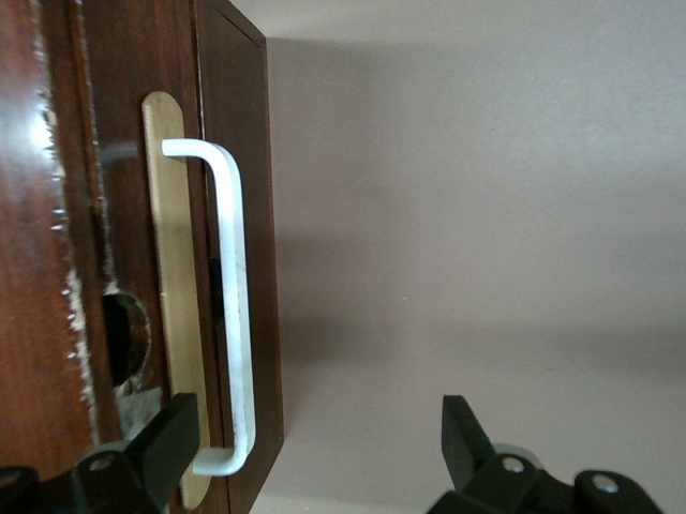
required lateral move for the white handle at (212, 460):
Left.
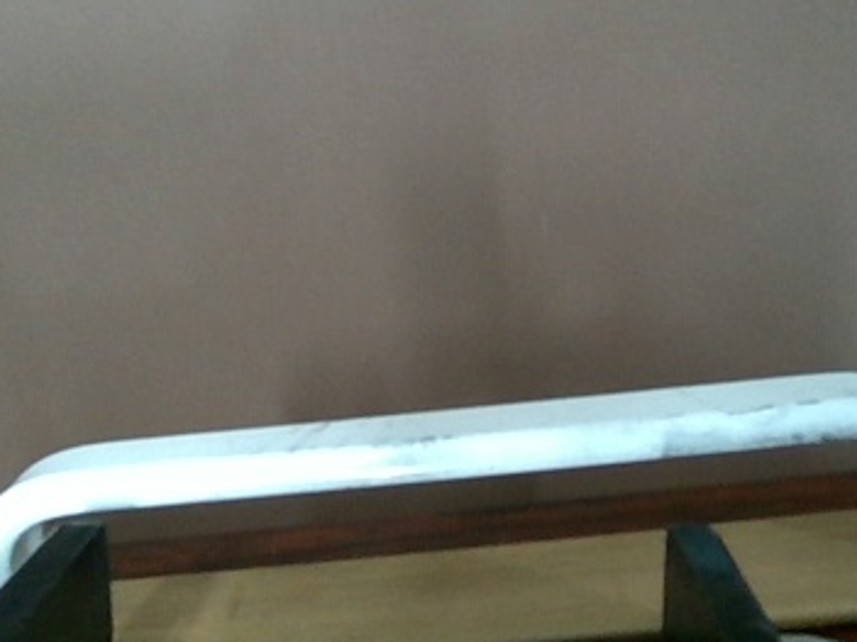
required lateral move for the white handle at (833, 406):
Right.
